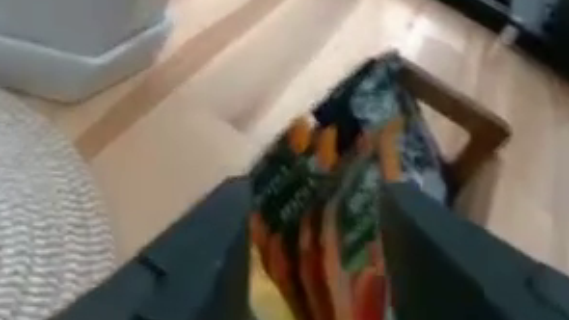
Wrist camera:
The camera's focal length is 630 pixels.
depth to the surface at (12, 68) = 0.256m
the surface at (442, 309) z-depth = 0.081m
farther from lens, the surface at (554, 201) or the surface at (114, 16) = The surface at (554, 201)
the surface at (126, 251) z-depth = 0.231m
